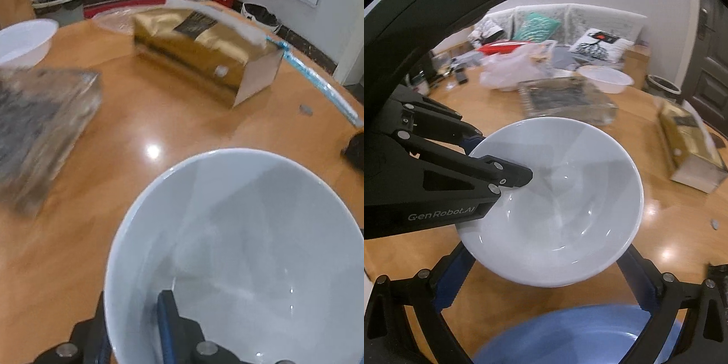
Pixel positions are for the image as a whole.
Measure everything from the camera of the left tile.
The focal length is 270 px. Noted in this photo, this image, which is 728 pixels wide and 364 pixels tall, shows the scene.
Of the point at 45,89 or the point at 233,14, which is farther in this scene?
the point at 233,14

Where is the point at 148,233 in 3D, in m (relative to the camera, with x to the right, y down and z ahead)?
(-0.014, 0.021, 0.107)

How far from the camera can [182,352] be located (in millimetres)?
73

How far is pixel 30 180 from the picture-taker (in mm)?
166

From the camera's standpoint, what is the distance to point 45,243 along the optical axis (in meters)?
0.179

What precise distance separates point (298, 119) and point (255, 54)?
0.326ft

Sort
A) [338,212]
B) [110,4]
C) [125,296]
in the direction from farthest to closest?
[110,4] → [338,212] → [125,296]

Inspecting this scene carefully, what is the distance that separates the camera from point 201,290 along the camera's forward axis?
136 mm

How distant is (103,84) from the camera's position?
0.940ft

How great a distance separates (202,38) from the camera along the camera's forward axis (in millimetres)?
247

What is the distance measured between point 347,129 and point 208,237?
29.8 cm

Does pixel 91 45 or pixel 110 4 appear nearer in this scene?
pixel 91 45

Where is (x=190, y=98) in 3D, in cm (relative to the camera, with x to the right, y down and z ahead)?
(1.2, -9.3, 28.6)

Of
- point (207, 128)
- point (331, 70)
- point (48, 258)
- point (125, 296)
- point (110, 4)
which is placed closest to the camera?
point (125, 296)

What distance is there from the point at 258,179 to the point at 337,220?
1.79 inches

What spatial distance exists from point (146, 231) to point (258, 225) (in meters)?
0.065

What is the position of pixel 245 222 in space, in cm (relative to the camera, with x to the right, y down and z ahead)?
(3.4, 2.1, 13.8)

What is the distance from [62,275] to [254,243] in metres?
0.133

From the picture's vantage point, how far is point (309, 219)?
0.126 meters

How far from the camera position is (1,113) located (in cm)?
23.8

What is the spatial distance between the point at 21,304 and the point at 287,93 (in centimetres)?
37.5

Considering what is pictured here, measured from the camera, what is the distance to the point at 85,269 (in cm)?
17.3

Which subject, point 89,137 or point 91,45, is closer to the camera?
point 89,137
